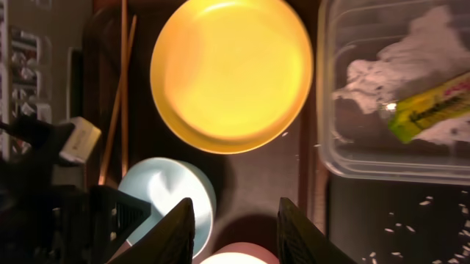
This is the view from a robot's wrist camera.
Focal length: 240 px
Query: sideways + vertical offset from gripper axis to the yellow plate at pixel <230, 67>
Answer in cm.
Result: 0.4 centimetres left and 2.4 centimetres up.
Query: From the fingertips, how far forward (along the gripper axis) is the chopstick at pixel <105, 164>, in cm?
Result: Roughly 20.6 centimetres.
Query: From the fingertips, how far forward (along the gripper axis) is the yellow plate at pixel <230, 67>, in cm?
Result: Roughly 21.0 centimetres.
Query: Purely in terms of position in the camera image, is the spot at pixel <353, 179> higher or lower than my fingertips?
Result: Higher.
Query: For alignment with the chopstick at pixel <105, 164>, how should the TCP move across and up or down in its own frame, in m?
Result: 0.178 metres left and 0.107 metres down.
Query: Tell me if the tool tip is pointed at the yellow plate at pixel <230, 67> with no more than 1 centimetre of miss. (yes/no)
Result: No.
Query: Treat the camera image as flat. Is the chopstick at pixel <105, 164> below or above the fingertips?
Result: Above.
